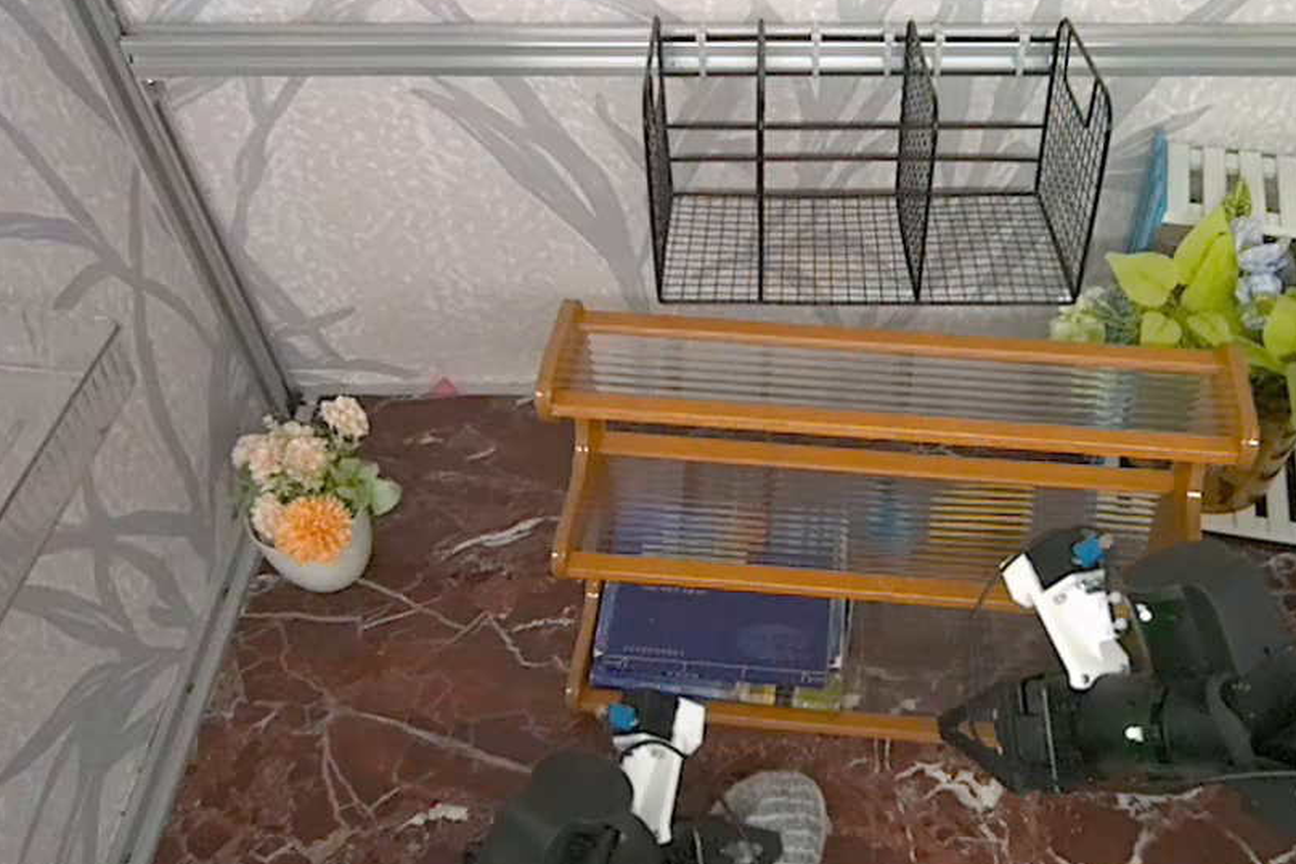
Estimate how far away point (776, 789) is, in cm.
81.2
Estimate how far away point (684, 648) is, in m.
0.986
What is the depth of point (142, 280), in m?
1.036
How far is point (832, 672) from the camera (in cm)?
98.6
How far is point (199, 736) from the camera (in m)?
0.990
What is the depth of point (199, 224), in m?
1.071
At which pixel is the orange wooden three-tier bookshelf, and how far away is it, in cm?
(762, 522), 107.6 cm
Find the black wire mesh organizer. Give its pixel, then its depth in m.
(842, 164), 1.072 m
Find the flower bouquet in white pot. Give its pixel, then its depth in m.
(309, 490), 0.997 m
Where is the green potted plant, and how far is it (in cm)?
(1221, 281), 94.3 cm
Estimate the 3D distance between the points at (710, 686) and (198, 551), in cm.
53.3
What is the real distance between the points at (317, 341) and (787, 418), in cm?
64.6
